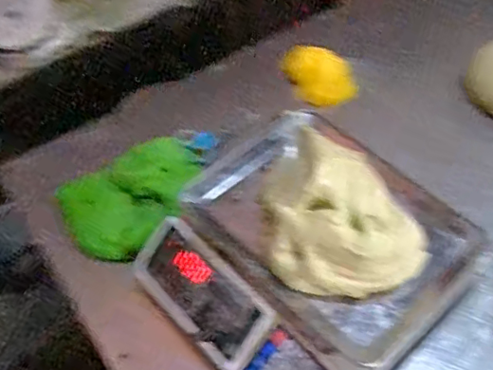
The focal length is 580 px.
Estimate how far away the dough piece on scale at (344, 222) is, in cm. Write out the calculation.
Edge pixels: (313, 127), (313, 295)
Physical size: about 19.8 cm
Size in pixels = 295 - 127 = 168 px
Distance = focal length * physical size / size in pixels = 580 * 19.8 / 168 = 68.4 cm
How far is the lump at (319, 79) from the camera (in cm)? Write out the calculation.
Edge pixels: (281, 69), (352, 69)
Physical size: about 12.9 cm
Size in pixels = 352 - 281 = 71 px
Distance = focal length * physical size / size in pixels = 580 * 12.9 / 71 = 105.4 cm
